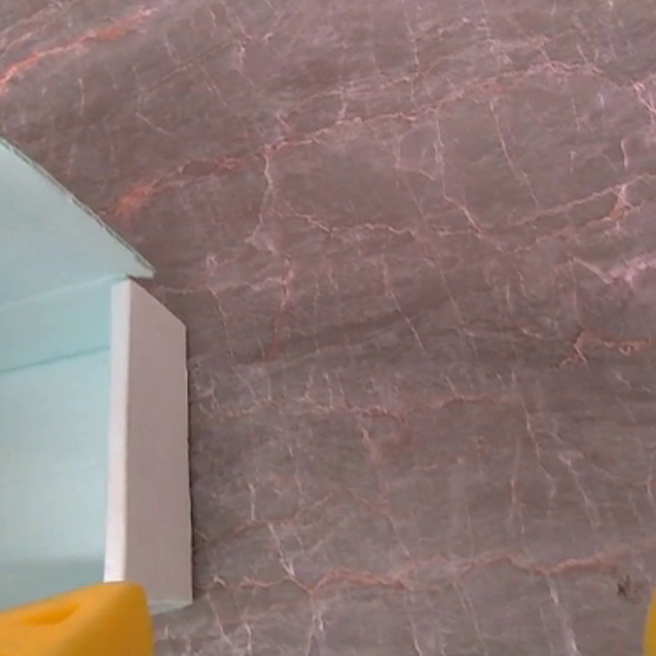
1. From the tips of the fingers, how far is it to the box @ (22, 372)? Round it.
roughly 0.22 metres
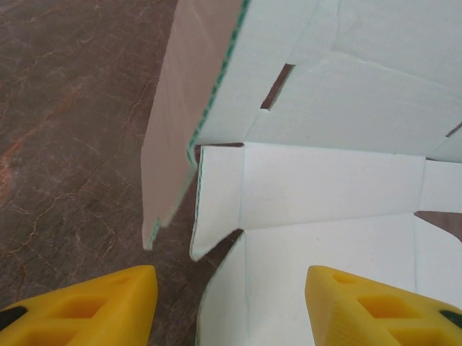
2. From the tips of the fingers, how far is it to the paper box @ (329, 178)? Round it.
roughly 0.09 metres
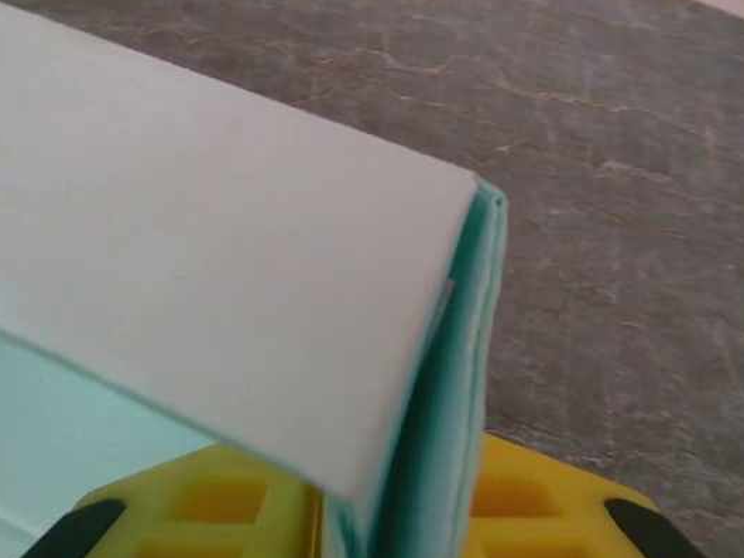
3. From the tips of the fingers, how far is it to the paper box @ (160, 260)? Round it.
roughly 0.05 metres
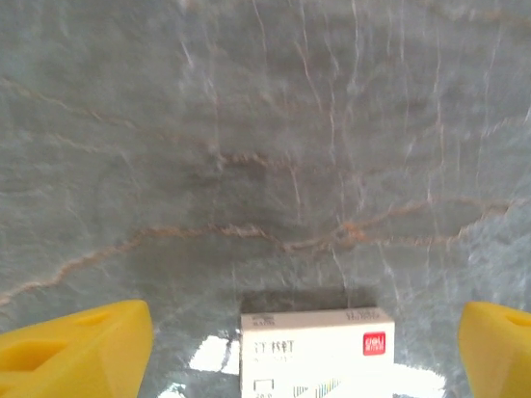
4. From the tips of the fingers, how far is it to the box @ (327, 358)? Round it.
roughly 0.05 metres
